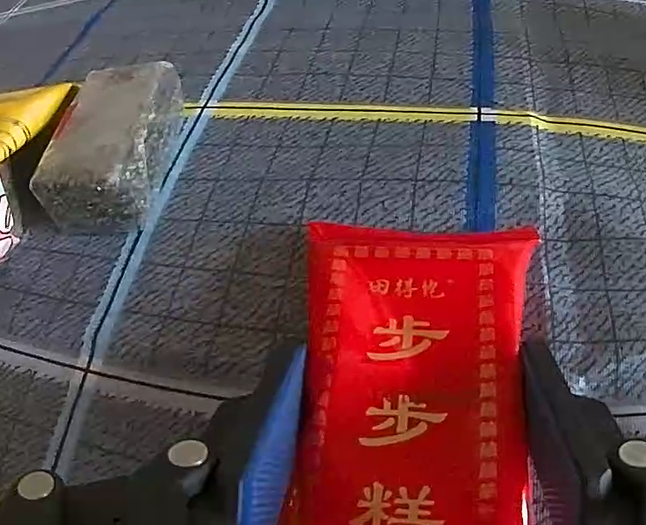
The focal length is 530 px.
Is the spot at pixel [523, 418] more than 2.8 inches from where the picture was taken?
Options: No | Yes
Yes
Compute the depth of the spot at pixel [342, 111] in camera coordinates.
Options: 3.6 inches | 7.3 inches | 0.9 inches | 1.8 inches
7.3 inches
how far is it the spot at pixel [342, 111] to the spot at pixel [567, 434]
Options: 8.8 inches | 5.4 inches
5.4 inches
What is the direct line distance between the spot at pixel [617, 113] and the spot at pixel [277, 155]?
Options: 2.6 inches | 17.7 inches | 9.4 inches | 5.0 inches
5.0 inches
Find the depth of the spot at pixel [567, 434].
Options: 3.2 inches | 0.7 inches | 0.3 inches | 1.5 inches
3.2 inches
How far from the camera would you say the spot at pixel [160, 163] is?
Options: 13.8 inches | 6.8 inches
6.8 inches
